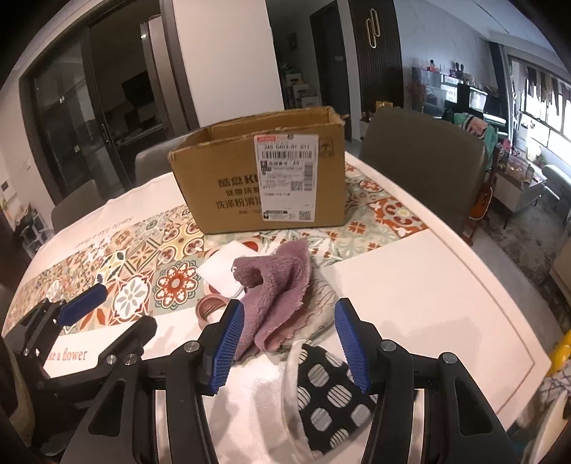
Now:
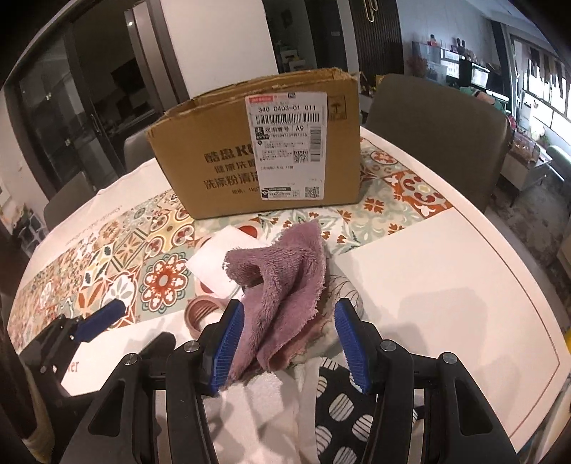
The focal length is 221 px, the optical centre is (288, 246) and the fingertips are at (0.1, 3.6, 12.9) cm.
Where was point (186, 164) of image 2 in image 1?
[202, 186]
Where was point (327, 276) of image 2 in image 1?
[312, 280]
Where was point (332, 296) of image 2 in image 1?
[315, 295]
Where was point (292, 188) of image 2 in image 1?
[288, 212]
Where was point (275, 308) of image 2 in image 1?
[271, 300]
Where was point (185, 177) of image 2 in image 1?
[200, 197]
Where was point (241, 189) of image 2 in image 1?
[246, 210]
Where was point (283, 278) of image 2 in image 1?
[278, 279]
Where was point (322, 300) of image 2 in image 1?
[307, 296]
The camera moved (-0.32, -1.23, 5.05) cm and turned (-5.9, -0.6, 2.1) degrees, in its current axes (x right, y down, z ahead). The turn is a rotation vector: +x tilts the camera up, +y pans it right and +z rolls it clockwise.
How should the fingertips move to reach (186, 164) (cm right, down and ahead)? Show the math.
Same point in image 1: (202, 186)
Lens distortion: too large to triangulate
Estimated depth ≈ 21.7 cm
Right of the camera ≈ -11.5 cm
Down from the camera ≈ -9.2 cm
From the fingertips = (right, down, depth) - fingertips = (-11.5, -9.2, 21.7) - (0.1, 3.6, 12.9) = (-11.6, -12.8, 8.8) cm
Is that point where the fingertips would close? no
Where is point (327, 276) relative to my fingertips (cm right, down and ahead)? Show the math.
Same point in image 1: (312, 280)
Lens distortion: small
Corrected for the turn = (312, 280) rotated by (5.9, 0.6, -2.1) degrees = (315, 256)
Shift in y = 256 - 276 = -20 px
Pixels from centre = 256 - 246 = 10 px
Depth = (focal length * move down - pixels from centre * move ahead) / shift = (221 * (-1.23) - 10 * 5.05) / (-20) = (-271.83 - 50.5) / (-20) = -322.33 / (-20) = 16.1 cm
Right of the camera = (x - centre x) * depth / focal length = (327 - 288) * 16.1 / 221 = 2.8 cm
Down from the camera = (y - centre y) * depth / focal length = (276 - 246) * 16.1 / 221 = 2.2 cm
From the fingertips = (right, down, depth) - fingertips = (2.8, 2.2, 16.1) - (0.1, 3.6, 12.9) = (2.7, -1.4, 3.2) cm
Is that point where the fingertips would close? no
